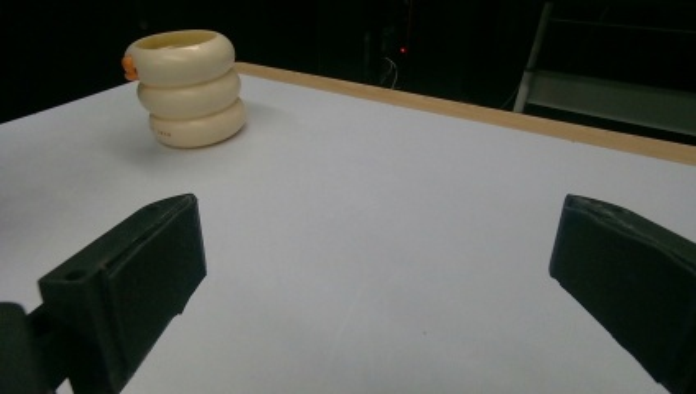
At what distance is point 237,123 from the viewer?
38.1 centimetres

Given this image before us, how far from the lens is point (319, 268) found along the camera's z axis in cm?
23.4

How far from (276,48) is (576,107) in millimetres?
1229

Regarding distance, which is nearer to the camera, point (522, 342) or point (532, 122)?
point (522, 342)

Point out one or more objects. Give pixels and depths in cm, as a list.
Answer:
- holder [189,87]: 33.3 cm

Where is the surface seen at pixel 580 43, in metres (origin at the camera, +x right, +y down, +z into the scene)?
(0.891, -0.587, 1.354)

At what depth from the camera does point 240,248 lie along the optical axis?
9.88 inches

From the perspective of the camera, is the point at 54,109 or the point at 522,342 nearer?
the point at 522,342

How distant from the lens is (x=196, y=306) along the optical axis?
21.3cm

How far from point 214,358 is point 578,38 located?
1654mm

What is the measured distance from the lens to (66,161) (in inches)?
13.93

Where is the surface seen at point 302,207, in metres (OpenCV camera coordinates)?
(-0.036, 0.009, 0.287)

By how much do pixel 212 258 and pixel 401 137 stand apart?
0.227m

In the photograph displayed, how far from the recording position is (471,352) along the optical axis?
7.27 inches

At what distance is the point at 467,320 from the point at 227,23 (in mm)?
1171

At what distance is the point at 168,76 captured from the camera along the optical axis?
319 millimetres

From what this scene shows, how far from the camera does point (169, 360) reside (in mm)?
186

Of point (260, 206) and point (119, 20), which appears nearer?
point (260, 206)
